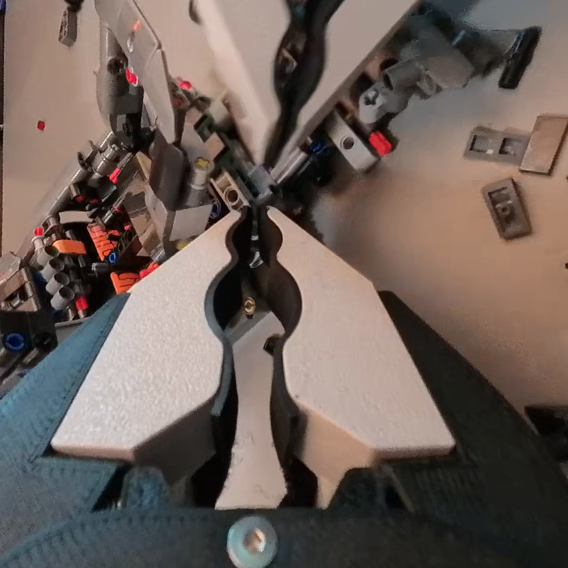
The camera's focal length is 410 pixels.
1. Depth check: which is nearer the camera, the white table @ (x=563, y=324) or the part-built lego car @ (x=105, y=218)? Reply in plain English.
Looking at the white table @ (x=563, y=324) and the part-built lego car @ (x=105, y=218), what sits nearer the lens is the white table.
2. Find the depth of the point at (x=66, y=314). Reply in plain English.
The distance between the camera and the point at (x=66, y=314) comes out to 172 millimeters.
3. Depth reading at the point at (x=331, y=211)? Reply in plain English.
Seen from the camera, the point at (x=331, y=211) lies at a depth of 165 millimeters.
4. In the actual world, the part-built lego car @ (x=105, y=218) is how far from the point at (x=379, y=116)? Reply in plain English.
The segment joining the part-built lego car @ (x=105, y=218) and the point at (x=379, y=116) has a length of 127 millimeters.
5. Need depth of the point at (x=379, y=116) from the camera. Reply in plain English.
The camera depth at the point at (x=379, y=116) is 140 millimeters.
